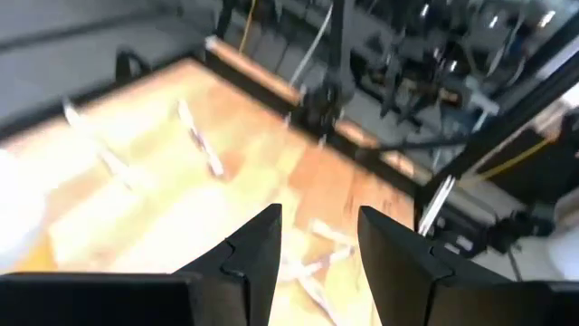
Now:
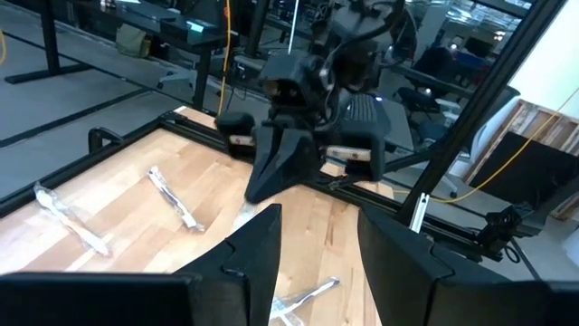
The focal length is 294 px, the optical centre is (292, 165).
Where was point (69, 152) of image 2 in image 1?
[82, 66]
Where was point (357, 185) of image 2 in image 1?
[381, 159]
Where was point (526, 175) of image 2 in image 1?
[534, 173]
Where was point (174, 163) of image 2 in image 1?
[202, 103]
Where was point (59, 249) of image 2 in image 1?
[88, 173]
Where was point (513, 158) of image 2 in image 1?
[526, 154]
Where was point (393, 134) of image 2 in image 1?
[423, 111]
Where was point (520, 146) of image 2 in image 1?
[535, 144]
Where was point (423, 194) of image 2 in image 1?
[449, 179]
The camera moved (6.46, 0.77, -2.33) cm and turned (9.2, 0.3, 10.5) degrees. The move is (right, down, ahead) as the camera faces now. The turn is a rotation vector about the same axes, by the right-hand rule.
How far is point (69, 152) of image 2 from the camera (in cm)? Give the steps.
In image 1: (82, 66)
Lens distortion: small
Corrected for the turn = (82, 66) rotated by (-9.2, -0.3, -10.5) degrees = (76, 154)
Parallax in x = 76 - 69 = 7 px, too small to triangulate
Estimated depth ≈ 189.3 cm
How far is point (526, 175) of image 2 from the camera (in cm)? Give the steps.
In image 1: (534, 173)
Lens distortion: small
Corrected for the turn = (534, 173) rotated by (-9.2, -0.3, -10.5) degrees = (534, 176)
Parallax in x = 534 - 526 = 8 px, too small to triangulate
Estimated depth ≈ 313.1 cm
